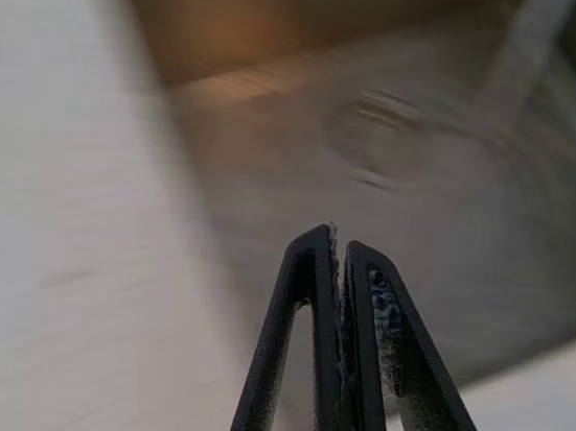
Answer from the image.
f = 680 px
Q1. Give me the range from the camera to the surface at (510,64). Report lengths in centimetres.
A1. 83.3

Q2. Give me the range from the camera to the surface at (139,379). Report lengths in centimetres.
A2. 38.1

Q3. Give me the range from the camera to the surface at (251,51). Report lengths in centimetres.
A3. 72.0

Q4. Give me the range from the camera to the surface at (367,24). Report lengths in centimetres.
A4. 76.5

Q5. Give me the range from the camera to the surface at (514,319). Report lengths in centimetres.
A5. 68.9

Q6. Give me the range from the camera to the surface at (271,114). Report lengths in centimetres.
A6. 75.8

